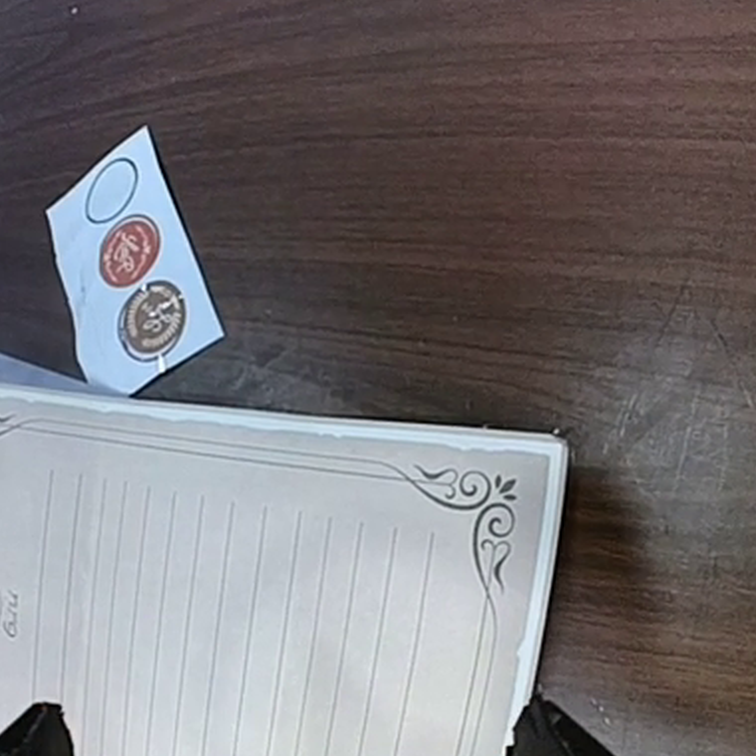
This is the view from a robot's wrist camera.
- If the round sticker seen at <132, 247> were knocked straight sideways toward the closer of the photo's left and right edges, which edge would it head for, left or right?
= left
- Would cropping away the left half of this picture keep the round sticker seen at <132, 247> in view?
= no
